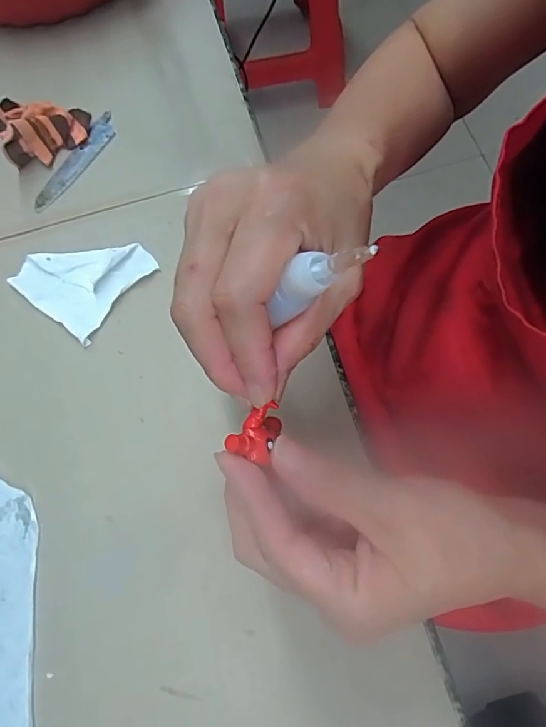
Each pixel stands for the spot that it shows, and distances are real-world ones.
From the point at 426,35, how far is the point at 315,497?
0.31 metres

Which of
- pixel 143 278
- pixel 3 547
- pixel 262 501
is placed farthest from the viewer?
pixel 143 278

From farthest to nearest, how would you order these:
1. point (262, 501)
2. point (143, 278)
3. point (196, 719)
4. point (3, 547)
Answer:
1. point (143, 278)
2. point (3, 547)
3. point (196, 719)
4. point (262, 501)

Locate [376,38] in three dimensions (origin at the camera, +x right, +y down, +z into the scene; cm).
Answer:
(25.5, -80.5, 123.2)

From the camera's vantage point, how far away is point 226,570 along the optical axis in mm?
312

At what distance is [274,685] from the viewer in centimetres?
28.5

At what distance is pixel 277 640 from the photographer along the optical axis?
292mm

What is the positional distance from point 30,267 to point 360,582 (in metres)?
0.32

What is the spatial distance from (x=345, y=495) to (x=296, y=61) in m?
1.25

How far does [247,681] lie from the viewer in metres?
0.28

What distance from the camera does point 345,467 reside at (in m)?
0.20

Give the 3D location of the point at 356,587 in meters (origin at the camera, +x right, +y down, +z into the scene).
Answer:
(0.031, 0.084, 0.187)

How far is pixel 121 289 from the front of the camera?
362mm

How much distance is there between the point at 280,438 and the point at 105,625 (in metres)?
0.19

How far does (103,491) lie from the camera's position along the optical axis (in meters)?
0.33

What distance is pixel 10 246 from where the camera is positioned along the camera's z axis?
0.38 meters

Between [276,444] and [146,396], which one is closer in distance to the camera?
[276,444]

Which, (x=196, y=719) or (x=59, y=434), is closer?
(x=196, y=719)

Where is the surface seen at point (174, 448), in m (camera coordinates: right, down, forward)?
(-0.067, 0.058, 0.340)

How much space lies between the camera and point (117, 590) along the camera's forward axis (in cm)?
30.6

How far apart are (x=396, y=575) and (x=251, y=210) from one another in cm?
14.3

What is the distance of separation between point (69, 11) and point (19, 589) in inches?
18.34
